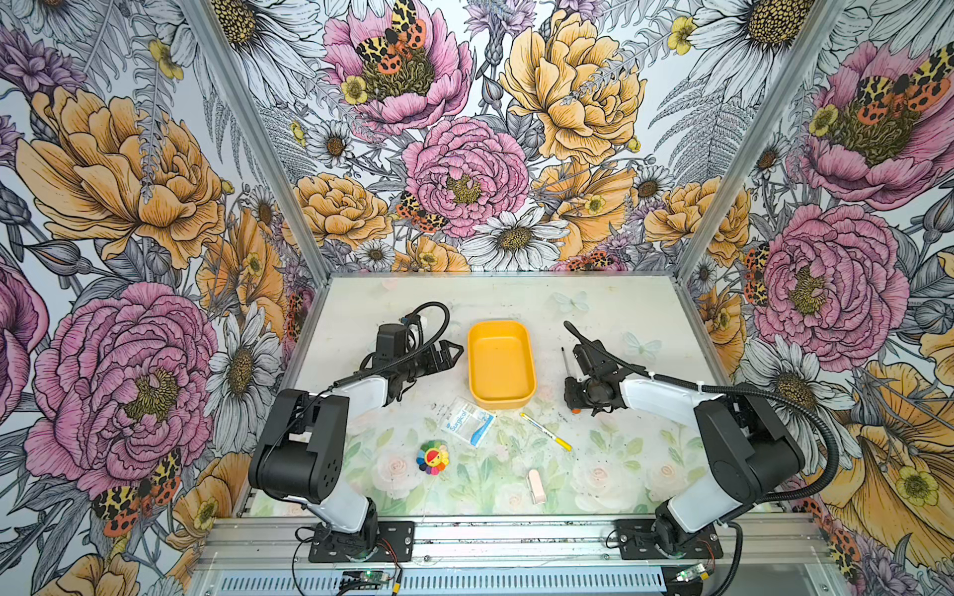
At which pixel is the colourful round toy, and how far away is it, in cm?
(433, 457), 84.9 cm
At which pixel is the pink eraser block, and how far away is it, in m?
(538, 492), 0.791 m
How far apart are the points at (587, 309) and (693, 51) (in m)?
0.662
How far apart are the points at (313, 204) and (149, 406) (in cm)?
64.2
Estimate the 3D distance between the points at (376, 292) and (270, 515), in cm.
64.8
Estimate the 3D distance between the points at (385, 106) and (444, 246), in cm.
43.1
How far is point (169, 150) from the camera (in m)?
0.672
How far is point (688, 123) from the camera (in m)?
0.914
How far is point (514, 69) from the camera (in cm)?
82.4
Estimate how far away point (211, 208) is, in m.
0.774
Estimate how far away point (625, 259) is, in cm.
124.8
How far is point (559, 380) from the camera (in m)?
0.995
